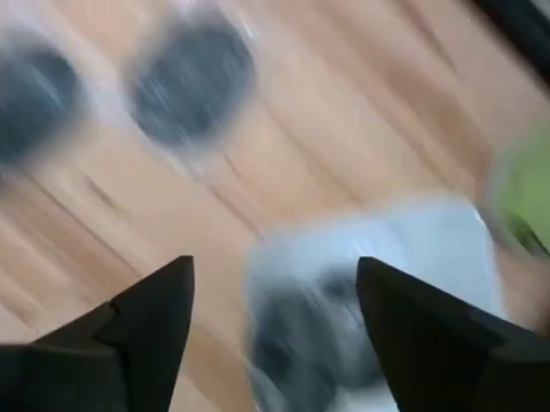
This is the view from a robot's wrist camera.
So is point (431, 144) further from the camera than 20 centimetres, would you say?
yes

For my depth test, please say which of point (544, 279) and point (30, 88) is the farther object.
point (544, 279)

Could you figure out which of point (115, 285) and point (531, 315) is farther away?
point (531, 315)

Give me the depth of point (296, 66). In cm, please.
around 27.6 centimetres

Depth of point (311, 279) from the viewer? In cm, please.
around 27.8 centimetres

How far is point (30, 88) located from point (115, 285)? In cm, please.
around 14.6 centimetres

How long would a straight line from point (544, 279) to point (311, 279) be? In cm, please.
around 19.4 centimetres

